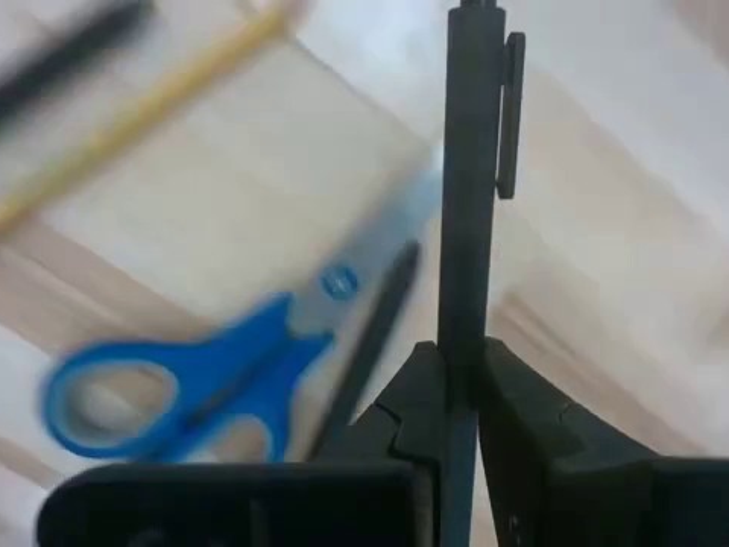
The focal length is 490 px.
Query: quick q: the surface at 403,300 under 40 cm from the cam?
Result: yes
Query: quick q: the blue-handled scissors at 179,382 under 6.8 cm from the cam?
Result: no
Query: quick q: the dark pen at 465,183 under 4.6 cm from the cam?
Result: no
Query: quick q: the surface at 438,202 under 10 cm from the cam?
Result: no
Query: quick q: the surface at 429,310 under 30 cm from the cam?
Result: yes
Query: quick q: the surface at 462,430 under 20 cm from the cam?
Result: yes
